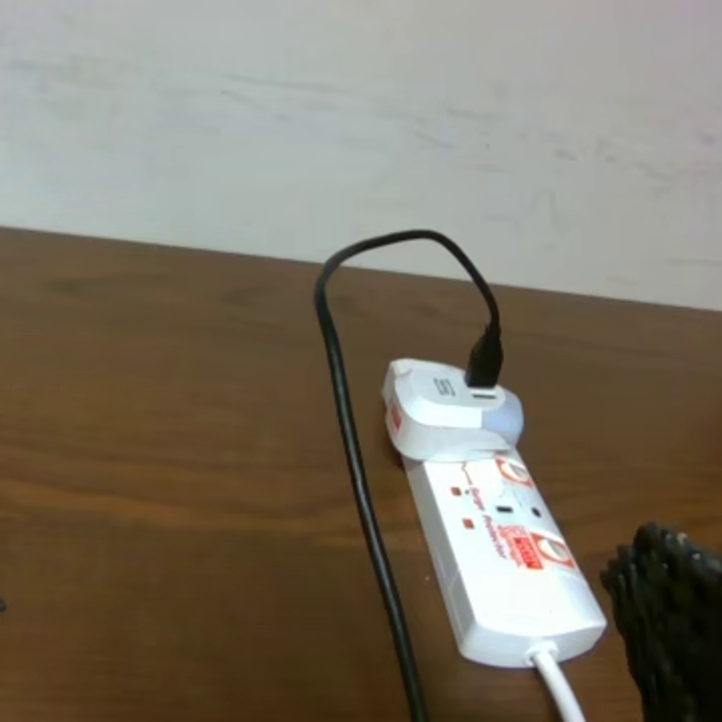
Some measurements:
The longest measurement of the white adaptor is around 0.17 meters.
The white adaptor has a depth from the camera of 0.27 meters.
